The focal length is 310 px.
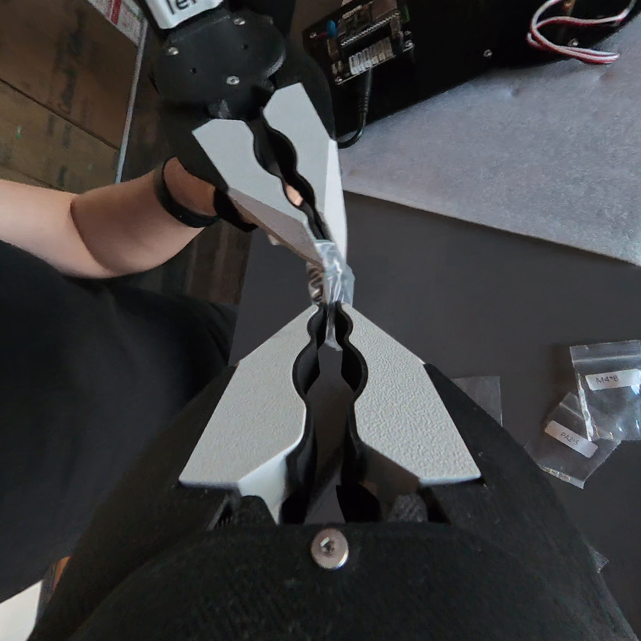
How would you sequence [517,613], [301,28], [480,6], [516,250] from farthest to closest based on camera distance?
[301,28], [480,6], [516,250], [517,613]

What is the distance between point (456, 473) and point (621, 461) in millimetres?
220

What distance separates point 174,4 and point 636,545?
40.9 cm

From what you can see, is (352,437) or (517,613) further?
(352,437)

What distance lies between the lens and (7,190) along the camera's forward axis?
12.22 inches

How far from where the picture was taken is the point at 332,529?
51mm

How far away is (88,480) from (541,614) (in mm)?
370

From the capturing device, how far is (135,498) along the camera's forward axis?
62 millimetres

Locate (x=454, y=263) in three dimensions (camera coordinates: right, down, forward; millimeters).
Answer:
(110, -45, 248)

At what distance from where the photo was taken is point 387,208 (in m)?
0.278

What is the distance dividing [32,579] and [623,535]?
474 millimetres

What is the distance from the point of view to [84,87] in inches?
79.40

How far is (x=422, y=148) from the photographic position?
0.876 feet

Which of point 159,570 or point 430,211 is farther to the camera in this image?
point 430,211

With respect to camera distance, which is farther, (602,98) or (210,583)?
(602,98)

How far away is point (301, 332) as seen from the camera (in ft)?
0.368

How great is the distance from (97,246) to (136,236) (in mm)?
52

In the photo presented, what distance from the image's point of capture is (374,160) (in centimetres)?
28.5

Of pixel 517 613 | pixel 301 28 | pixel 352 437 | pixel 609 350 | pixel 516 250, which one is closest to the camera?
pixel 517 613

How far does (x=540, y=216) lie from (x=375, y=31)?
0.658 ft

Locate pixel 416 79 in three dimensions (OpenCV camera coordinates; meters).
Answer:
(0.084, -0.204, 0.269)

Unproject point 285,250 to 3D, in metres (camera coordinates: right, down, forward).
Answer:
(-0.035, -0.071, 0.321)

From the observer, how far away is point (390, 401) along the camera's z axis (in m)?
0.081
